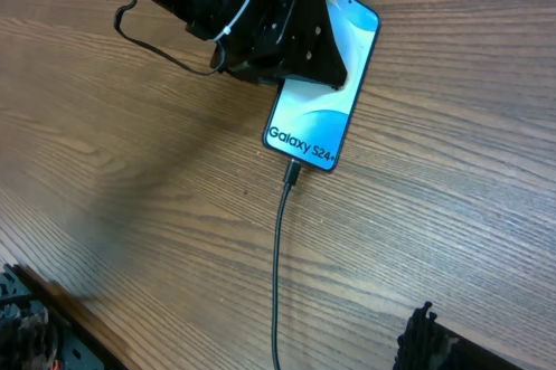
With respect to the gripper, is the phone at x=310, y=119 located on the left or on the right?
right
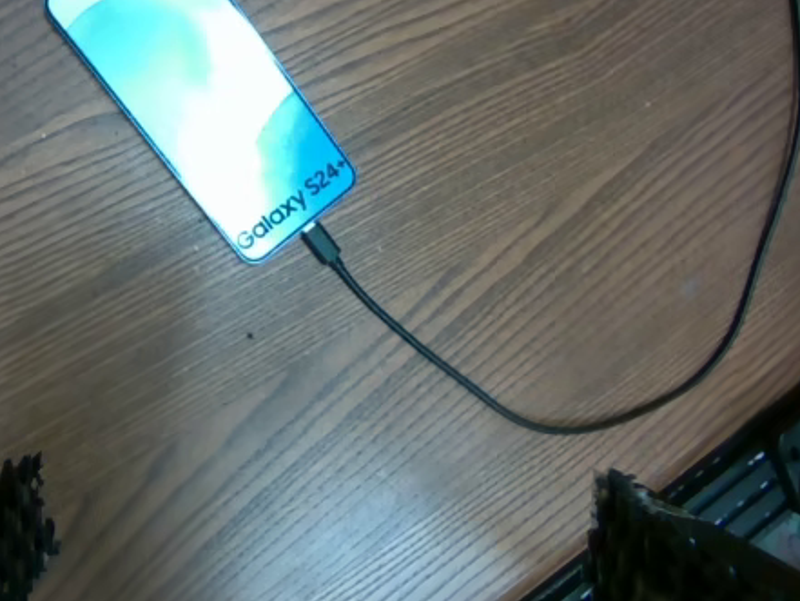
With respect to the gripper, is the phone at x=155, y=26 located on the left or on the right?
left
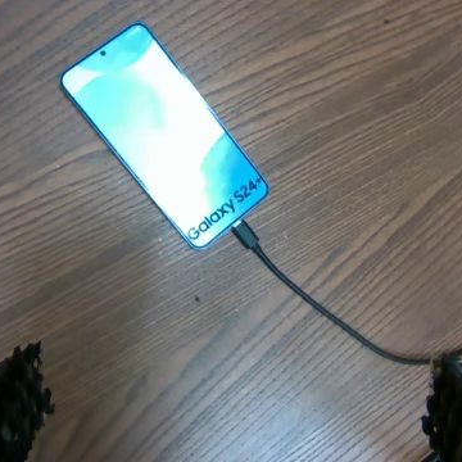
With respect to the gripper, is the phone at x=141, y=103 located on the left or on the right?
left
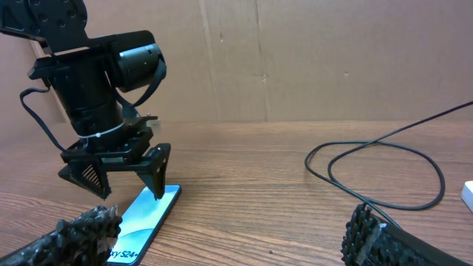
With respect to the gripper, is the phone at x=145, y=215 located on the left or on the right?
left
